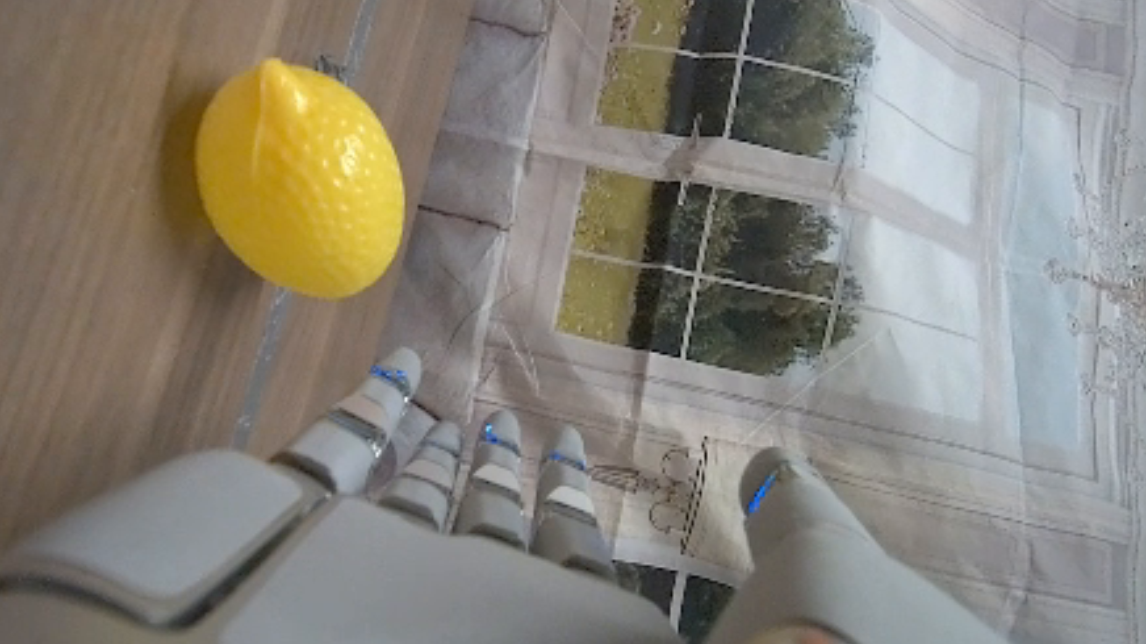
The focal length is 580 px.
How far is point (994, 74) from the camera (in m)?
0.610
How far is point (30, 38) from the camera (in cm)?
10.8
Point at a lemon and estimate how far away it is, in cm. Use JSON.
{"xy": [298, 177], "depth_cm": 15.6}
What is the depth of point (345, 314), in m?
0.377
